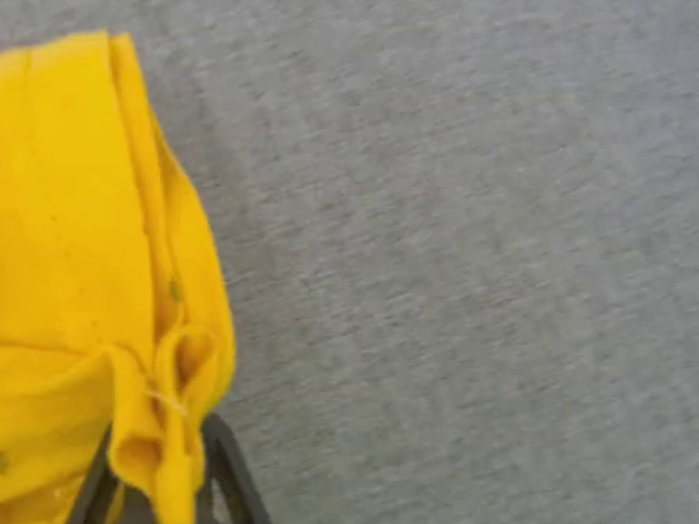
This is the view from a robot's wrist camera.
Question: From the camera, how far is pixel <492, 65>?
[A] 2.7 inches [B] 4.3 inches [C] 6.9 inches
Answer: C

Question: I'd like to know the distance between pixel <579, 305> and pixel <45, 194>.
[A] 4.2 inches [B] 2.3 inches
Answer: A

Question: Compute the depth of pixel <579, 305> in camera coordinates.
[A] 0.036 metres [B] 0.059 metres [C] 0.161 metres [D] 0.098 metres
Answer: C

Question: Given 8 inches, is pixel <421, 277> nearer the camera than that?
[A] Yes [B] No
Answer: A

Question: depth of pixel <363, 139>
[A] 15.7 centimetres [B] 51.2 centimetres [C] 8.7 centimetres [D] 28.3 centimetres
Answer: A

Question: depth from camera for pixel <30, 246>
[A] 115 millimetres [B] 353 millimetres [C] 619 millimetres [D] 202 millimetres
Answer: A

